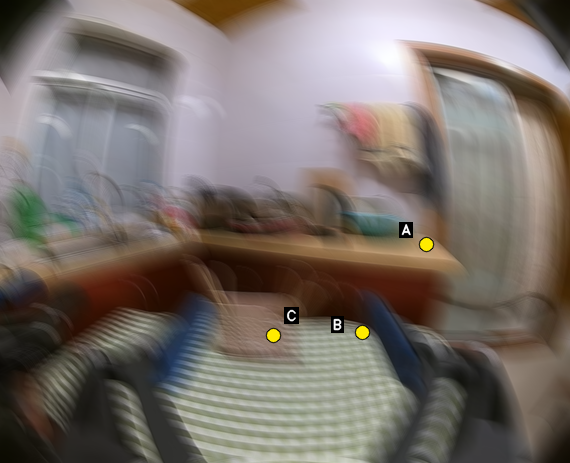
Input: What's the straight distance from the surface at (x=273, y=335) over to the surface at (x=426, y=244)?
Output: roughly 85.7 centimetres
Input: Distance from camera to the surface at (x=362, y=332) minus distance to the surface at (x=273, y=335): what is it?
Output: roughly 14.5 centimetres
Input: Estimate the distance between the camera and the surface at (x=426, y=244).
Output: roughly 90.1 centimetres
